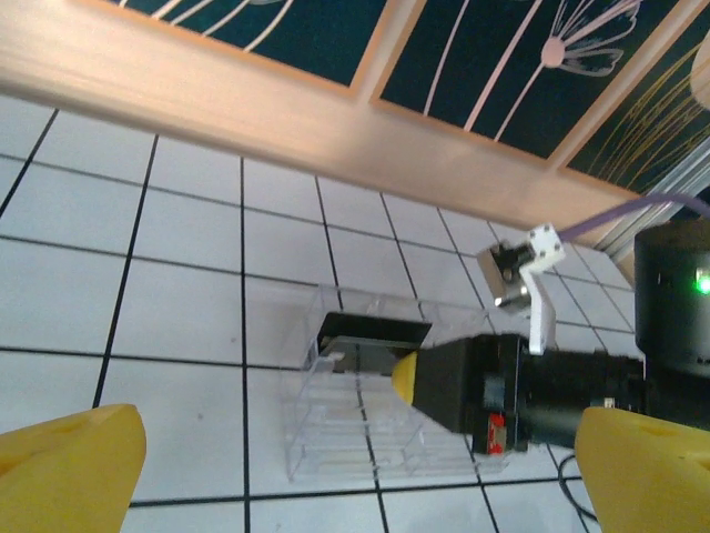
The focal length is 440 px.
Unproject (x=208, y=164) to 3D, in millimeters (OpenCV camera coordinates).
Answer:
(-169, -121, 510)

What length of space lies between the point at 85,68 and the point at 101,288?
0.28 meters

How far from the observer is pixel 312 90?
0.54 m

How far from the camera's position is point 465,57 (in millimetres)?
551

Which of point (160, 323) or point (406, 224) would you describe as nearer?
point (160, 323)

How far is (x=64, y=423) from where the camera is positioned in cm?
8.1

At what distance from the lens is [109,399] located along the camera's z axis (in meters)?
0.29

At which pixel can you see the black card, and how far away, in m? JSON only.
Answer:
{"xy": [371, 331], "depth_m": 0.306}

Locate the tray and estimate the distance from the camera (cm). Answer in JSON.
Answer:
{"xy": [355, 418], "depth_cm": 36.3}

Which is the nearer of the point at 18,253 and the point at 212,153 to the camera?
the point at 18,253

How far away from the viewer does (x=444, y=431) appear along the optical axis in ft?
1.28

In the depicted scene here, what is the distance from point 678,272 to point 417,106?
0.46 m

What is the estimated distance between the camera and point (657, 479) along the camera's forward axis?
0.07 metres

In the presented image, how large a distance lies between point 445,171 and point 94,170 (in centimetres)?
46.6

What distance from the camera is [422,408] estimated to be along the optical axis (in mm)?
279

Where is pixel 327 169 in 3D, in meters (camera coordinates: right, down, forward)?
(-0.036, -0.141, 0.620)

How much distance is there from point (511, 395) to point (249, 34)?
461 mm

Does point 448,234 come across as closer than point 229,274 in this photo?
No

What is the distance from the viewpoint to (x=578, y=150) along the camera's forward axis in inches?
27.33
